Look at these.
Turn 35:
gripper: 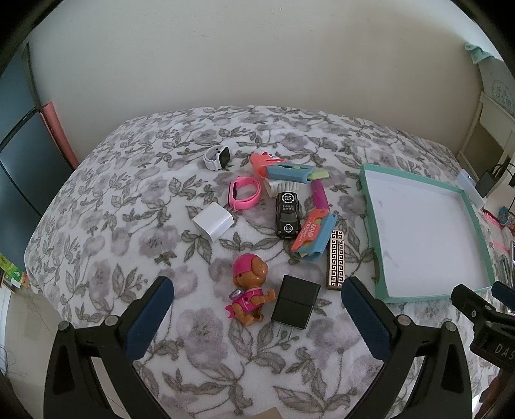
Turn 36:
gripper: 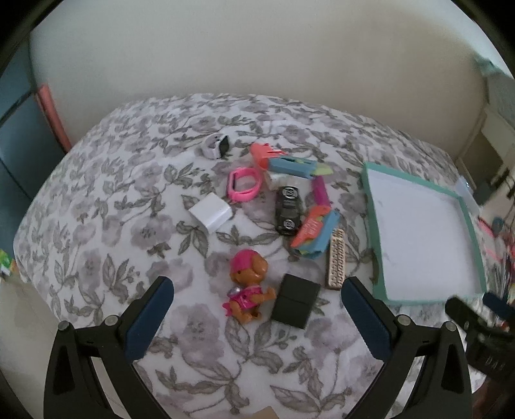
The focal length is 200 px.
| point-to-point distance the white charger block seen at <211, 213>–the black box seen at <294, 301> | 0.144 meters |
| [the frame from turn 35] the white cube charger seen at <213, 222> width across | 0.044 meters |
